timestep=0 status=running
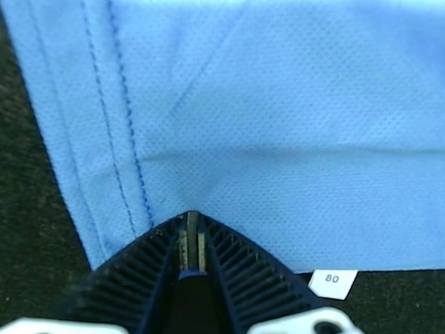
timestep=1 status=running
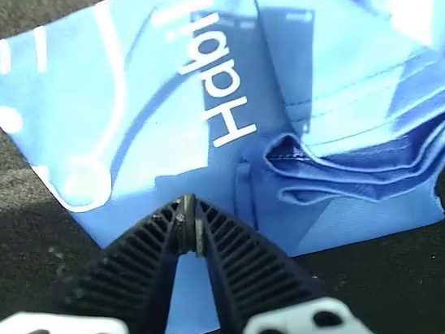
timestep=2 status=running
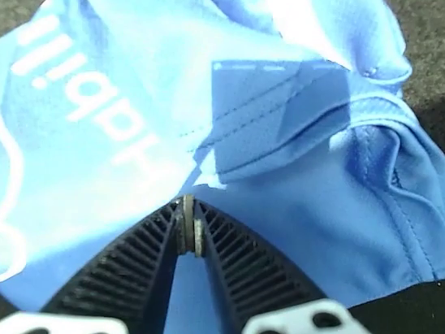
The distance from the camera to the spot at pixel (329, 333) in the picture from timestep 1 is 7.3 cm.
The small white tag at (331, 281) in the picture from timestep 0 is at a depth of 14.2 cm.
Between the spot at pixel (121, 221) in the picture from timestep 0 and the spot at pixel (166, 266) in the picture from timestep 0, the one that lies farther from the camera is the spot at pixel (121, 221) in the picture from timestep 0.
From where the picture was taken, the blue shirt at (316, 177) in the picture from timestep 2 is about 14.4 cm away.
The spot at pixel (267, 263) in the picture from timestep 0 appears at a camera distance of 9.6 cm.
